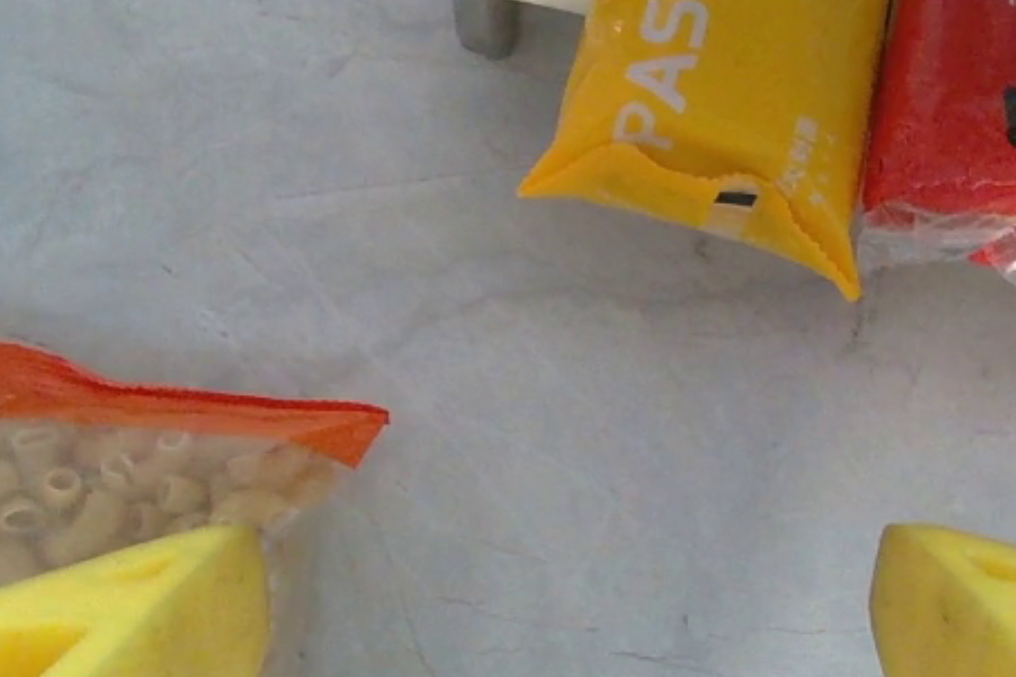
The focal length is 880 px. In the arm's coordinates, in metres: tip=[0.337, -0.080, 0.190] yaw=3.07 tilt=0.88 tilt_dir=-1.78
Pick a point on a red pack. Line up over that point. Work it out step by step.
Red pack: at (1014, 115)
Going straight down, the gripper lands at: (476, 607)
Error right in the image: about 0.119 m
Error up in the image: about 0.105 m
Image right, in the arm's axes = (cos(yaw), sin(yaw)) = (cos(3.07), sin(3.07)) = (-0.997, 0.072)
Image up, in the arm's axes = (-sin(yaw), cos(yaw)) = (-0.072, -0.997)
Move = error right * image right + error up * image up = 0.119 * (-0.997, 0.072) + 0.105 * (-0.072, -0.997) = (-0.126, -0.096) m
Goal = tip + move = (0.337, -0.080) + (-0.126, -0.096) = (0.211, -0.176) m
Distance to move = sqrt((-0.126)^2 + (-0.096)^2) = 0.158 m
Already lined up (within 0.02 m)? 0.158 >= 0.02, so no
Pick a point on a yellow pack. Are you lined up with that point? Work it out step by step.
Yellow pack: at (722, 77)
Going straight down, the gripper lands at: (476, 607)
Error right in the image: about 0.048 m
Error up in the image: about 0.112 m
Image right, in the arm's axes = (cos(yaw), sin(yaw)) = (cos(3.07), sin(3.07)) = (-0.997, 0.072)
Image up, in the arm's axes = (-sin(yaw), cos(yaw)) = (-0.072, -0.997)
Move = error right * image right + error up * image up = 0.048 * (-0.997, 0.072) + 0.112 * (-0.072, -0.997) = (-0.056, -0.108) m
Goal = tip + move = (0.337, -0.080) + (-0.056, -0.108) = (0.281, -0.188) m
Distance to move = sqrt((-0.056)^2 + (-0.108)^2) = 0.122 m
Lined up (within 0.02 m)? 0.122 >= 0.02, so no
